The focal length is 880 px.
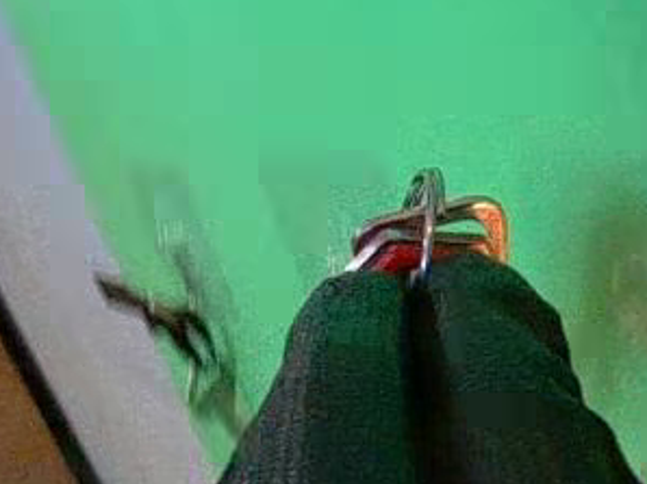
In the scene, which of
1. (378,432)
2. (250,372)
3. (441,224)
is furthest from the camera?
(250,372)

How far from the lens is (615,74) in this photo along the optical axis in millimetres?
113

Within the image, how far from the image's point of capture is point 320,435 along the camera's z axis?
0.218 feet

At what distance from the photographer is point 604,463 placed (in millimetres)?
66

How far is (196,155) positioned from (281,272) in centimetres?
4.2

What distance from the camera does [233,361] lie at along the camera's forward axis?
0.305 meters

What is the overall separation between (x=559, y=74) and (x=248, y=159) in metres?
0.110

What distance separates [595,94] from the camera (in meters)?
0.117

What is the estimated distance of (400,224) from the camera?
0.109 metres

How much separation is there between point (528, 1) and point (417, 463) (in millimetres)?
73

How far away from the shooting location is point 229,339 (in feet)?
0.977

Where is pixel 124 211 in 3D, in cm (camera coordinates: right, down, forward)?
(-7.5, -1.2, 32.9)

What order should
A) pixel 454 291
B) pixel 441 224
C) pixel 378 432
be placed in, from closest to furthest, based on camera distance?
pixel 378 432 < pixel 454 291 < pixel 441 224

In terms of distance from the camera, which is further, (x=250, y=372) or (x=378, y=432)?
(x=250, y=372)

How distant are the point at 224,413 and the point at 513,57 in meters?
0.214

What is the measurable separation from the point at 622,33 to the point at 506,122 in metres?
0.028

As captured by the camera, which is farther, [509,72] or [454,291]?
[509,72]

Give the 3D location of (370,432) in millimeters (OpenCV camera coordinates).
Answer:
(4, 14, 67)

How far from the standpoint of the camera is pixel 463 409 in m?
0.069

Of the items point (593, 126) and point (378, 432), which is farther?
point (593, 126)

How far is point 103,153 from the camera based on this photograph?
319mm

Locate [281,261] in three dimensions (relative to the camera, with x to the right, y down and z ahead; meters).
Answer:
(-0.011, 0.005, 0.231)

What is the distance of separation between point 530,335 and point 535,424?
0.015 metres
